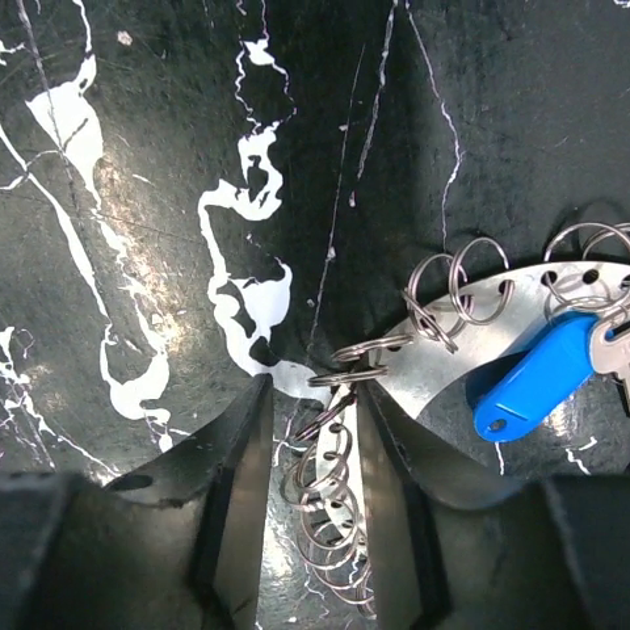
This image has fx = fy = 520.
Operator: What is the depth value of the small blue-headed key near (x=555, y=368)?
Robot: 15 centimetres
